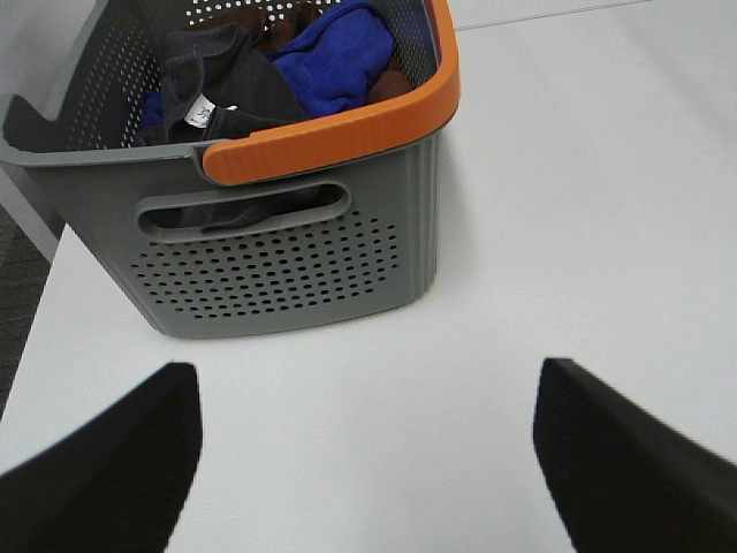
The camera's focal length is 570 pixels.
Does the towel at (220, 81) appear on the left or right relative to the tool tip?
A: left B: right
A
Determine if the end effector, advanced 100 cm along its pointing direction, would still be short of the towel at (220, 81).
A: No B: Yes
A
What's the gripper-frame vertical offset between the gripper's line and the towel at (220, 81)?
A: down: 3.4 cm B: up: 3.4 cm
B
